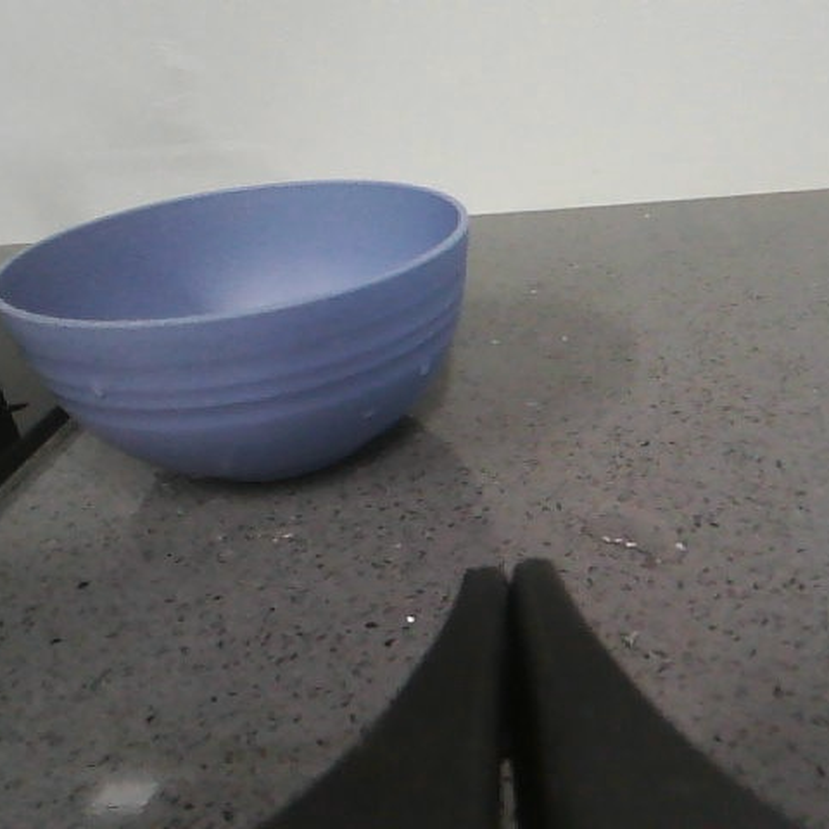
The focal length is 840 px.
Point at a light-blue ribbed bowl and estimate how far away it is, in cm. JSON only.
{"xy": [244, 329], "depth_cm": 21.5}
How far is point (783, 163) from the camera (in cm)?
54.5
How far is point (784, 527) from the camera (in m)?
0.240
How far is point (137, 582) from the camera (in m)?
0.241
